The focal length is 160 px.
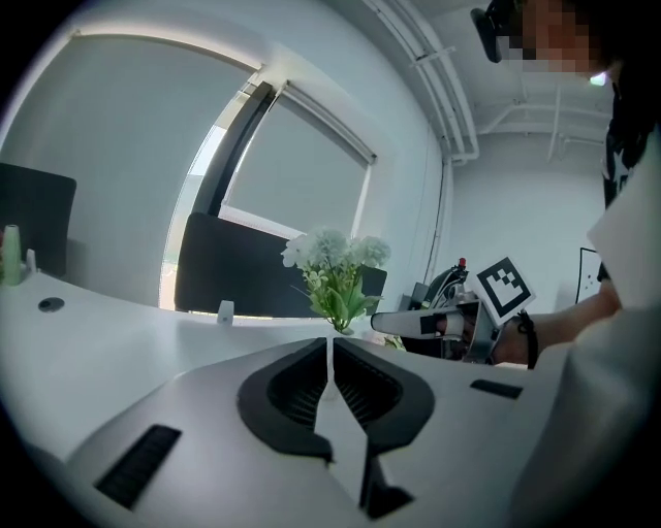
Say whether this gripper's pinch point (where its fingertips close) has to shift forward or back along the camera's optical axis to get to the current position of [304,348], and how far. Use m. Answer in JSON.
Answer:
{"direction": "back", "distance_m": 0.019}

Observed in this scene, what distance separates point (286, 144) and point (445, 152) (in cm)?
208.2

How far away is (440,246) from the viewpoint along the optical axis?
1455 mm

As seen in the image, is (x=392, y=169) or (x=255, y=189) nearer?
(x=255, y=189)

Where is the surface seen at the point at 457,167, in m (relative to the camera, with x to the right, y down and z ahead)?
(1.723, -1.311, 1.568)

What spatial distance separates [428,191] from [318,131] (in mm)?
1110

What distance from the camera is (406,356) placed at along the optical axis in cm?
7.7

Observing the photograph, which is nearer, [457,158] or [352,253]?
[352,253]

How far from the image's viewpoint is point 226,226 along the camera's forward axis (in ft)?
1.044

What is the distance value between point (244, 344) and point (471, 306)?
1.302ft

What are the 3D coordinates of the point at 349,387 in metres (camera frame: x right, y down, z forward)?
(0.012, 0.077, 0.082)

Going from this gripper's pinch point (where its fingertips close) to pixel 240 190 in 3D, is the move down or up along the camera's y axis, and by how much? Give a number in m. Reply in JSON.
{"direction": "up", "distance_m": 0.341}

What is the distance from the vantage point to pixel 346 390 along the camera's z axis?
0.280 feet

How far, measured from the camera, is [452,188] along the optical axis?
1562 millimetres

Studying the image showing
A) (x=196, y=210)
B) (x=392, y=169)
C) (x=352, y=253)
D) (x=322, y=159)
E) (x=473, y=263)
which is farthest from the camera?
(x=473, y=263)

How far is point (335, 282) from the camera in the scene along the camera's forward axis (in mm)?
214

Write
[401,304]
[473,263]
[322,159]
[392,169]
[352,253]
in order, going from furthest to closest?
[473,263] → [401,304] → [392,169] → [322,159] → [352,253]

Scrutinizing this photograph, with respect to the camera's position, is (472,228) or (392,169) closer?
(392,169)

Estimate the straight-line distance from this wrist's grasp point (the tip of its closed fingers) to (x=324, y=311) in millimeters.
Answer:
108

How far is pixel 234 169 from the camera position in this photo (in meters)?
0.521

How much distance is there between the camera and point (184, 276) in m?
0.277

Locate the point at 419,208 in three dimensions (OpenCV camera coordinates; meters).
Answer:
(0.729, -0.448, 1.129)

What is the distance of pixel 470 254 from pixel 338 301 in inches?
78.35

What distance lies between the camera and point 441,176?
1488 mm

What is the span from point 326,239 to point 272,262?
0.250 meters

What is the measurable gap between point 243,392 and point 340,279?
18.0 cm

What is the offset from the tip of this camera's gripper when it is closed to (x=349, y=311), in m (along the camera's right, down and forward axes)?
(0.020, 0.016, 0.109)
